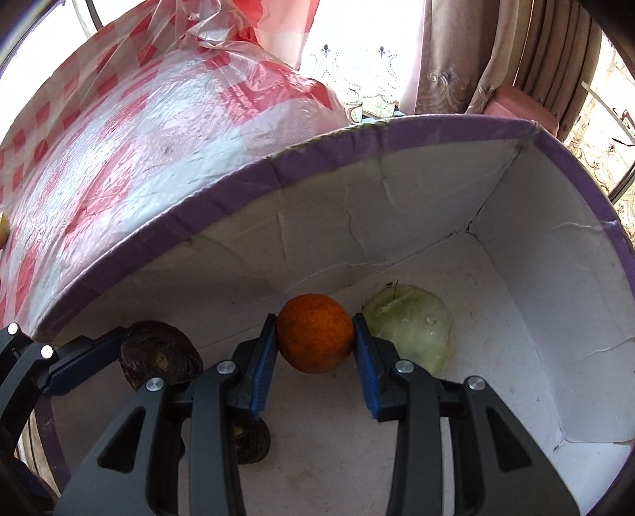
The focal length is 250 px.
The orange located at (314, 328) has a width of 3 cm.
